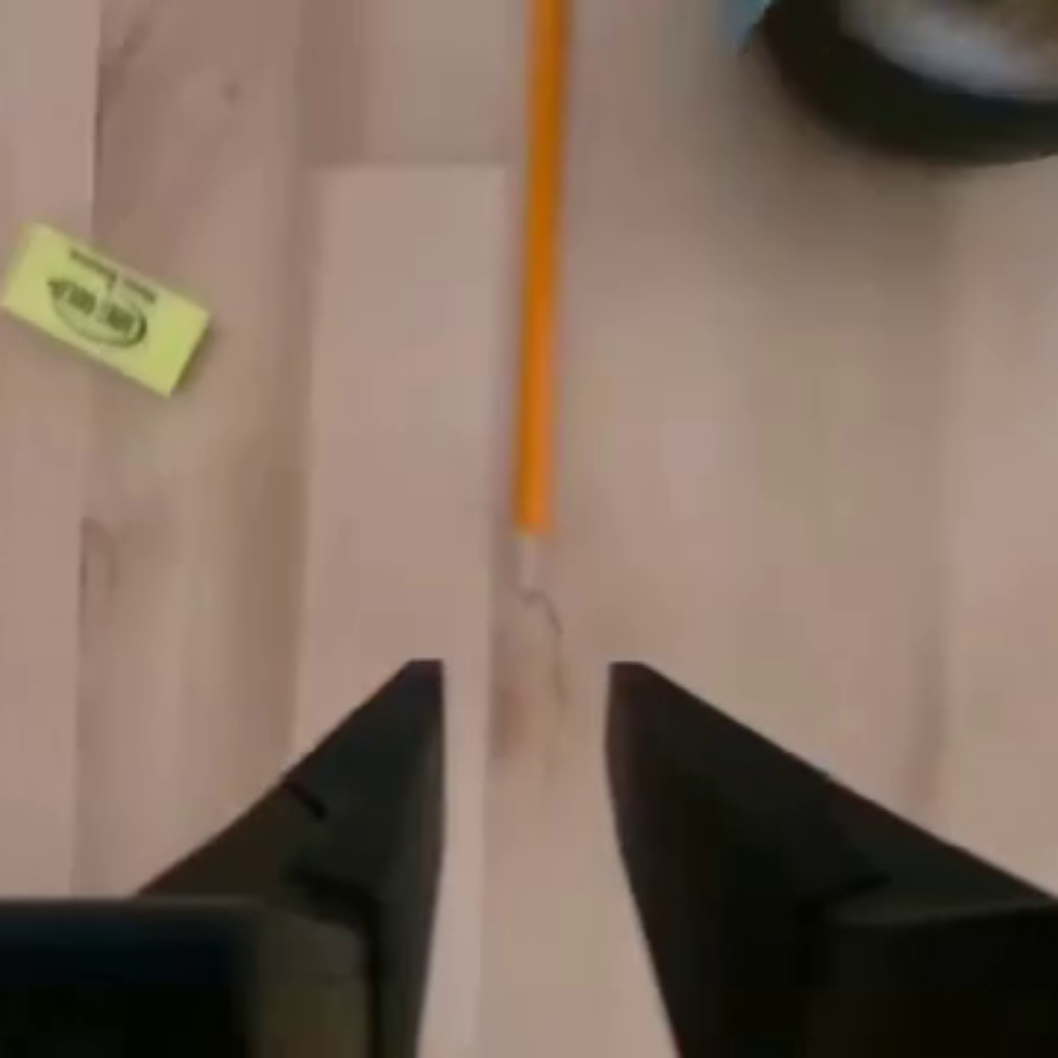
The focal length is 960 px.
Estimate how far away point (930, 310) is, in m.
0.20
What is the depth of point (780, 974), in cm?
6.5
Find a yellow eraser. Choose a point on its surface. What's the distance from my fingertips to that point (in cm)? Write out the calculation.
Where the fingertips would meet: at (537, 699), depth ≈ 10.9 cm
Yellow eraser: at (104, 307), depth ≈ 20.8 cm
Forward = object depth − fingertip depth = 20.8 − 10.9 = 9.9 cm
Right of the fingertips ≈ -8.5 cm
Down from the fingertips ≈ -6.9 cm
Straight-line distance = √(forward² + right² + down²) = √(9.9² + (-8.5)² + (-6.9)²) = 14.8 cm
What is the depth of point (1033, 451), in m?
0.19
